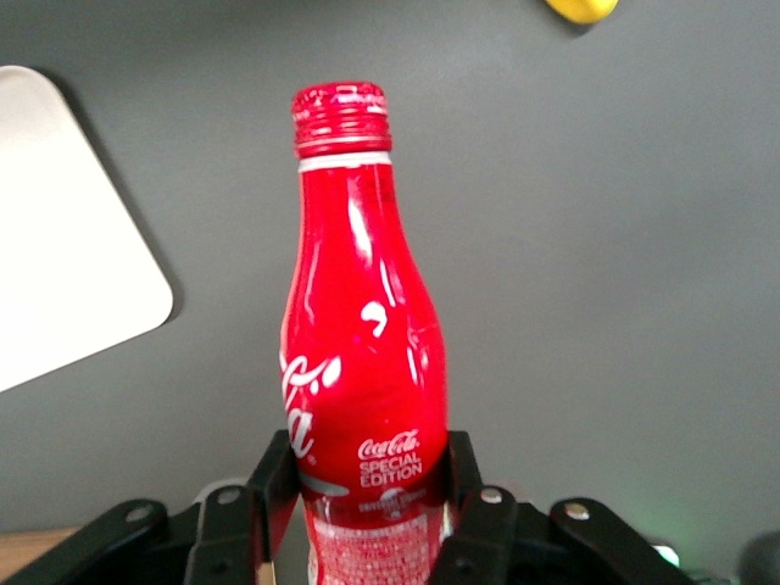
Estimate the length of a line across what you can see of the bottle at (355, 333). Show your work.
Real size ≈ 4.6 cm
Edge pixels: (281, 337), (440, 330)
Size in pixels = √((440 - 281)² + (337 - 330)²) = 159 px
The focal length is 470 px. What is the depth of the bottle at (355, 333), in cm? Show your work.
Distance from the camera = focal length × real size / size in pixels = 470 × 4.6 / 159 = 13.6 cm
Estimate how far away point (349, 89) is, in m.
0.121
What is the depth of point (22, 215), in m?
0.456
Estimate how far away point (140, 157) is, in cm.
45.5
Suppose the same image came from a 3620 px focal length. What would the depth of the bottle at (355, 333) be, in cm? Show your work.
Distance from the camera = focal length × real size / size in pixels = 3620 × 4.6 / 159 = 104.7 cm
